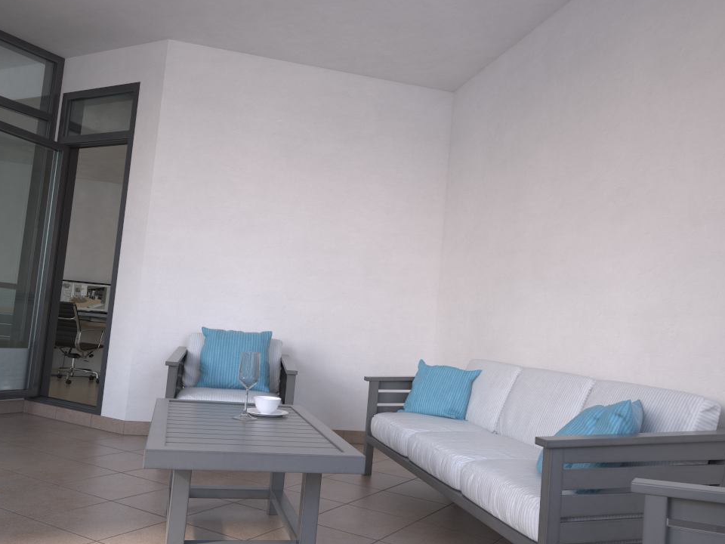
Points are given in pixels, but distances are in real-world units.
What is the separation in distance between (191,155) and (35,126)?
145 centimetres

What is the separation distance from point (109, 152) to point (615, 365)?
619 cm

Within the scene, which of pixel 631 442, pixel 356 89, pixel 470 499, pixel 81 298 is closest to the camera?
pixel 631 442

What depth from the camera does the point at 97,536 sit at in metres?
2.64

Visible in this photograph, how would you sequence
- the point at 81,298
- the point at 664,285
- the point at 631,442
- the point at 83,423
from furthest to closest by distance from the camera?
1. the point at 81,298
2. the point at 83,423
3. the point at 664,285
4. the point at 631,442

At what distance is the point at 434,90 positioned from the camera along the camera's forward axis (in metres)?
5.52

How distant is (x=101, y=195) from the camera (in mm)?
9362

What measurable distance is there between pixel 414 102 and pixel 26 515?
402 cm

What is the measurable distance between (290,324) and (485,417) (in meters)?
1.89

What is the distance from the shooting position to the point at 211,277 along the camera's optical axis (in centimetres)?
496

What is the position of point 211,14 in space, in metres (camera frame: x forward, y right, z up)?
(4.50, -1.01, 1.73)

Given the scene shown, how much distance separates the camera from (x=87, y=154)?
25.4 feet

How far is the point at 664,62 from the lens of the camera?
10.00 ft

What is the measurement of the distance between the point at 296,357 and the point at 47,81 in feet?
9.97

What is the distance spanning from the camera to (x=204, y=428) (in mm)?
2552

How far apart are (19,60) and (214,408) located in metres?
3.71

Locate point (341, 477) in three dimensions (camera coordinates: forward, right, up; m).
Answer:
(3.99, -0.12, -1.22)

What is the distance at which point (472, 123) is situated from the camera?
512cm

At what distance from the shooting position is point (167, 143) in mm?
4932

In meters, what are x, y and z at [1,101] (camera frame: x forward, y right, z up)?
(5.11, -2.75, 1.30)

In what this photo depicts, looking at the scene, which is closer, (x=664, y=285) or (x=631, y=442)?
(x=631, y=442)

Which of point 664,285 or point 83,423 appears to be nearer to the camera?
point 664,285

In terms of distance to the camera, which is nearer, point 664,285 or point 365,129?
point 664,285
